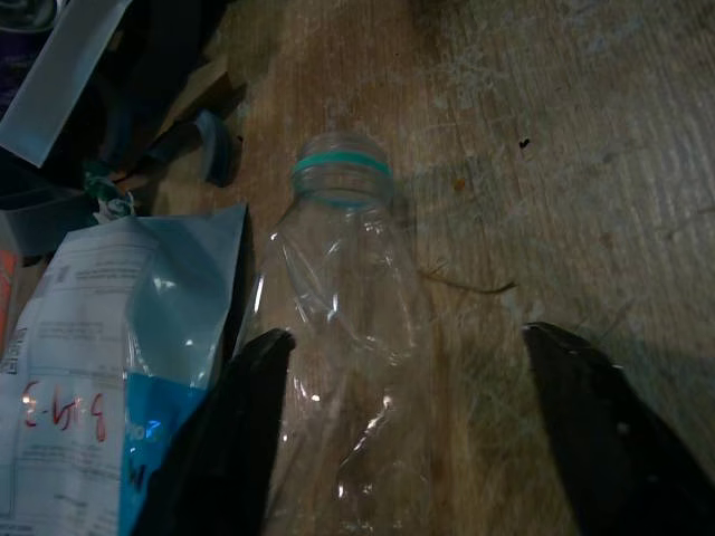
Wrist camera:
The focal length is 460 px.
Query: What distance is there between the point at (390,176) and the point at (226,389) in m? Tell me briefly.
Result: Estimated: 0.11 m.
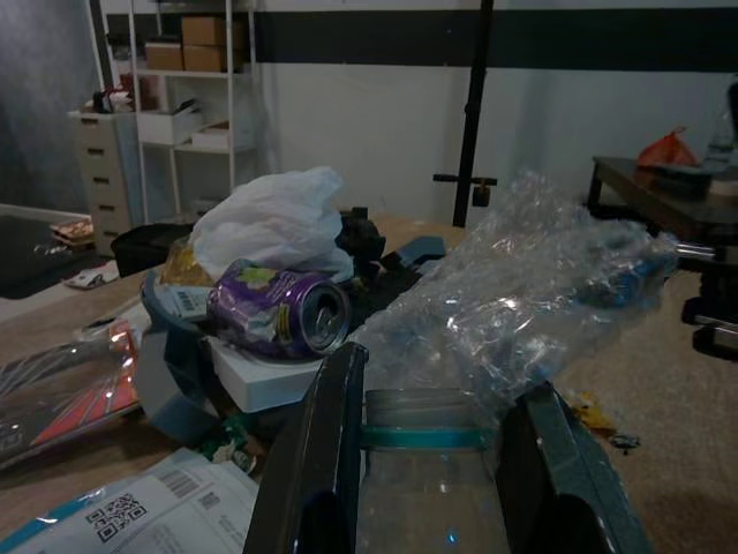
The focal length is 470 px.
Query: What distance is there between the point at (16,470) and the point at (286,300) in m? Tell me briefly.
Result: Estimated: 0.23 m.
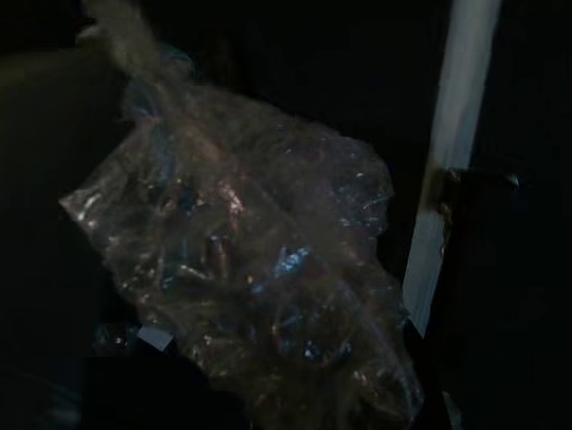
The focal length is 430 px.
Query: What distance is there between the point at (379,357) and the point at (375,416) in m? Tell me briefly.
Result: Estimated: 0.01 m.
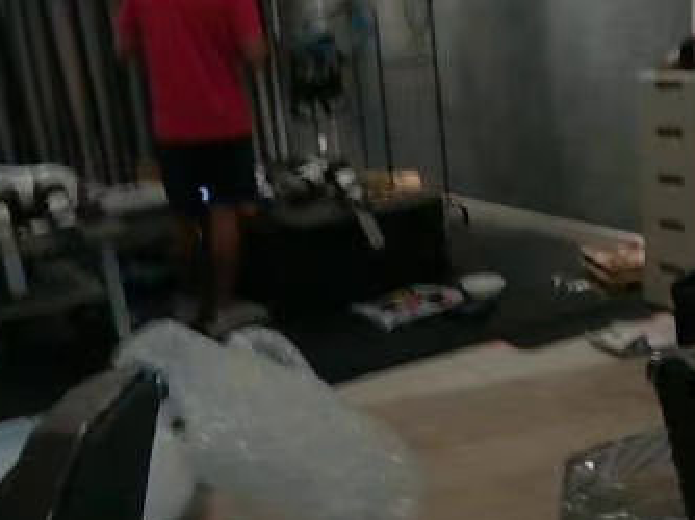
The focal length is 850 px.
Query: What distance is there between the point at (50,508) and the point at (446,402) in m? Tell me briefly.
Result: Estimated: 0.56 m.
